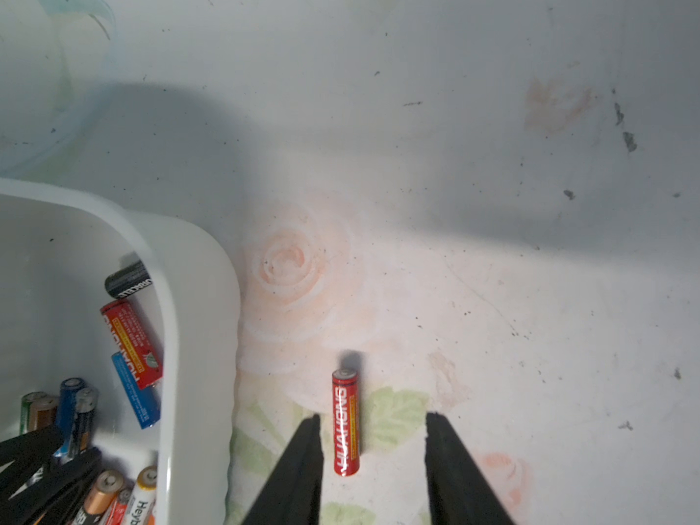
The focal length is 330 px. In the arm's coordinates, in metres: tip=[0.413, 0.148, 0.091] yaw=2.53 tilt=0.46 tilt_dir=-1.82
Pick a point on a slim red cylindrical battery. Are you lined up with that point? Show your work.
Slim red cylindrical battery: pixel (346, 376)
Going straight down, the gripper lands at: (389, 335)
Gap right in the image ≈ -0.020 m
Gap up in the image ≈ -0.018 m
Image right, in the arm's axes = (cos(yaw), sin(yaw)) = (cos(2.53), sin(2.53)) = (-0.819, 0.574)
Image up, in the arm's axes = (-sin(yaw), cos(yaw)) = (-0.574, -0.819)
Move = gap right * image right + gap up * image up = -0.020 * (-0.819, 0.574) + (-0.018) * (-0.574, -0.819) = (0.027, 0.003) m
Goal = tip + move = (0.413, 0.148) + (0.027, 0.003) = (0.440, 0.151) m
Distance to move = sqrt(0.027^2 + 0.003^2) = 0.027 m
Lined up (within 0.02 m)? 0.027 >= 0.02, so no
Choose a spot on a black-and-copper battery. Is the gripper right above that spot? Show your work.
Black-and-copper battery: pixel (111, 481)
Going straight down, the gripper lands at: (389, 335)
Gap right in the image ≈ -0.167 m
Gap up in the image ≈ -0.091 m
Image right, in the arm's axes = (cos(yaw), sin(yaw)) = (cos(2.53), sin(2.53)) = (-0.819, 0.574)
Image up, in the arm's axes = (-sin(yaw), cos(yaw)) = (-0.574, -0.819)
Move = gap right * image right + gap up * image up = -0.167 * (-0.819, 0.574) + (-0.091) * (-0.574, -0.819) = (0.189, -0.021) m
Goal = tip + move = (0.413, 0.148) + (0.189, -0.021) = (0.602, 0.127) m
Distance to move = sqrt(0.189^2 + (-0.021)^2) = 0.190 m
Lined up (within 0.02 m)? 0.190 >= 0.02, so no
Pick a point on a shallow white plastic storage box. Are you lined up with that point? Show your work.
Shallow white plastic storage box: pixel (6, 252)
Going straight down, the gripper lands at: (389, 335)
Gap right in the image ≈ -0.248 m
Gap up in the image ≈ 0.036 m
Image right, in the arm's axes = (cos(yaw), sin(yaw)) = (cos(2.53), sin(2.53)) = (-0.819, 0.574)
Image up, in the arm's axes = (-sin(yaw), cos(yaw)) = (-0.574, -0.819)
Move = gap right * image right + gap up * image up = -0.248 * (-0.819, 0.574) + 0.036 * (-0.574, -0.819) = (0.182, -0.172) m
Goal = tip + move = (0.413, 0.148) + (0.182, -0.172) = (0.595, -0.024) m
Distance to move = sqrt(0.182^2 + (-0.172)^2) = 0.250 m
Lined up (within 0.02 m)? 0.250 >= 0.02, so no
